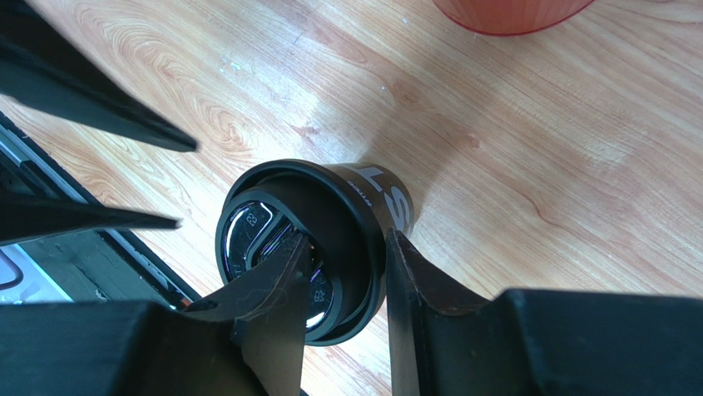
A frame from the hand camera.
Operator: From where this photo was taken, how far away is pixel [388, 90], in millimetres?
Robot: 224 mm
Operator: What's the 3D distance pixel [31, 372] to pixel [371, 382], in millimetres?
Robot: 295 mm
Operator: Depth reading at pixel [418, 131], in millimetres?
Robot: 223 mm
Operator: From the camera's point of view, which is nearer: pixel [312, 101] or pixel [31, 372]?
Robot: Pixel [31, 372]
